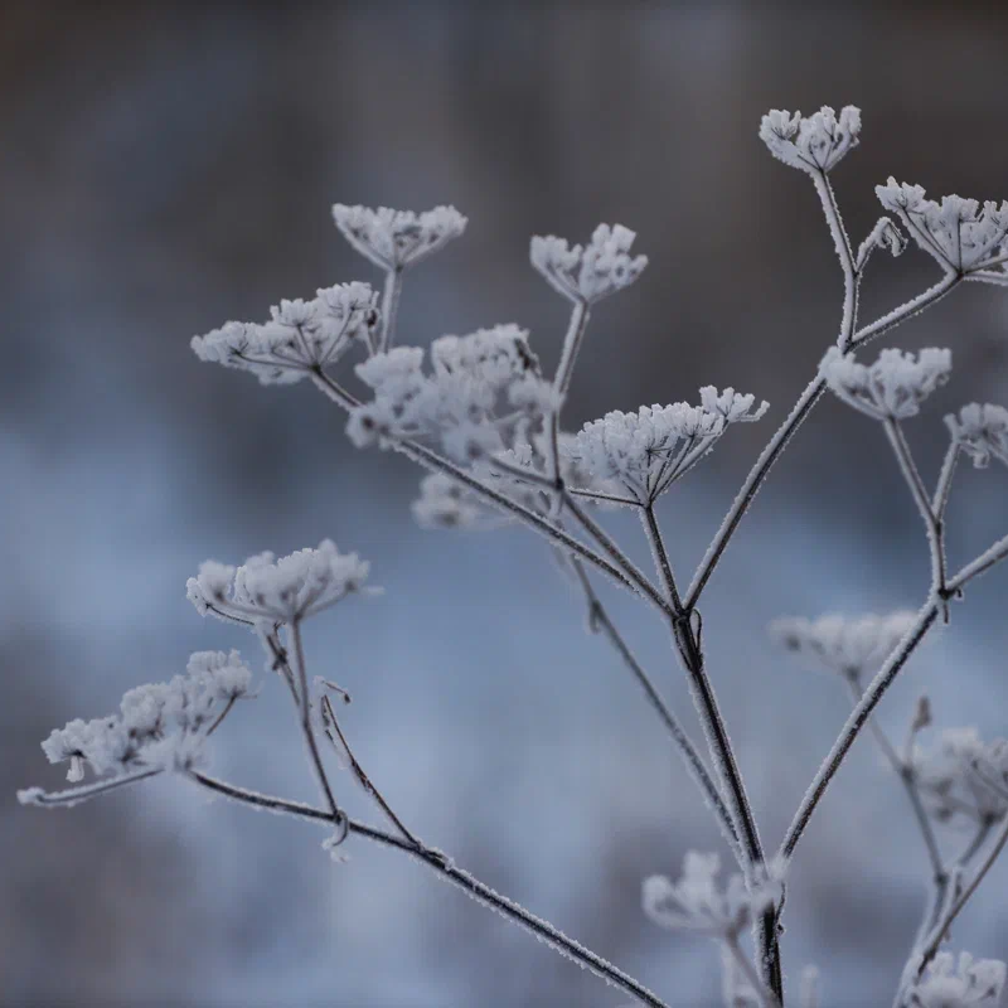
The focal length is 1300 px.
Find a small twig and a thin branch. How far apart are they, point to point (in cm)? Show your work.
Small twig: at (360, 771), depth ≈ 27.8 cm
Thin branch: at (664, 715), depth ≈ 27.3 cm
Gap in the image plane ≈ 6.5 cm
Depth gap = 27.8 - 27.3 = 0.5 cm
Distance = √(gap in the image plane² + depth gap²) = √(6.5² + 0.5²) = 6.5 cm
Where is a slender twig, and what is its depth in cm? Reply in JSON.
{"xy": [485, 490], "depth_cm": 25.9}
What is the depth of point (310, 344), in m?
0.265
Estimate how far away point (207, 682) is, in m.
0.263
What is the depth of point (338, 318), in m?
0.268
